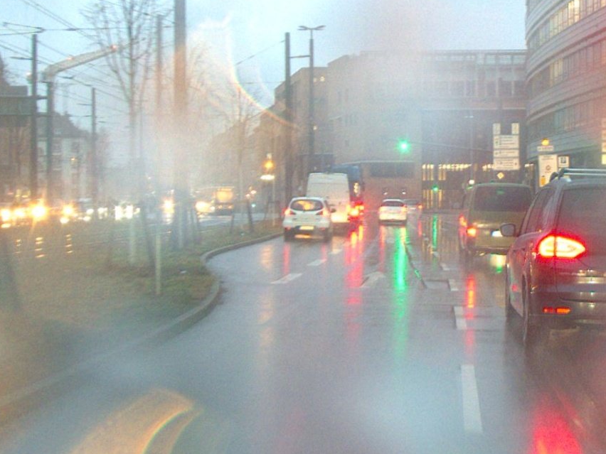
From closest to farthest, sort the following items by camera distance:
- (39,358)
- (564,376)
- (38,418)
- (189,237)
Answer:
(38,418), (39,358), (564,376), (189,237)

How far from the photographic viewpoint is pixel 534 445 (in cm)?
1062

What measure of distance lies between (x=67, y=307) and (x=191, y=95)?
1896 centimetres

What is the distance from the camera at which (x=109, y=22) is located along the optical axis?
2125 centimetres

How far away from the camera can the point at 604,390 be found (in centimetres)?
1057

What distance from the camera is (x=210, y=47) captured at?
3321 cm

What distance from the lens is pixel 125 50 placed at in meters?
21.2

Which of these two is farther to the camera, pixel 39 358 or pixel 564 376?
pixel 564 376

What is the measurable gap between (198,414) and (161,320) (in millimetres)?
4869

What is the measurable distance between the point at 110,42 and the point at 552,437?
42.7 ft

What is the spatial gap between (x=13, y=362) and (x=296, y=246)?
32.1 m

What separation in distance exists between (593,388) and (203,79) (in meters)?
24.1

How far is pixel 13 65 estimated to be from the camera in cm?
1039

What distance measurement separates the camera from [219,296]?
15912 mm

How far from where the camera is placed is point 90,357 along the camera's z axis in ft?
31.7

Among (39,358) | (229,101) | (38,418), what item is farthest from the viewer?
(229,101)

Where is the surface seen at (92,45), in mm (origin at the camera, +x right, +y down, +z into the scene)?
(-3847, -3176, 21185)

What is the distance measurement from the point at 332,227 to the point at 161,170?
2693 centimetres

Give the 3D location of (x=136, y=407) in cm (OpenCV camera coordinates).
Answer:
(-115, 119, 806)

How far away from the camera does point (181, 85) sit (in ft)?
98.8

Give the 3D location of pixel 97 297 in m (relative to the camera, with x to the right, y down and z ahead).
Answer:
(-2.86, 0.93, 16.22)

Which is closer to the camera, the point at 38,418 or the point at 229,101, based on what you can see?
the point at 38,418
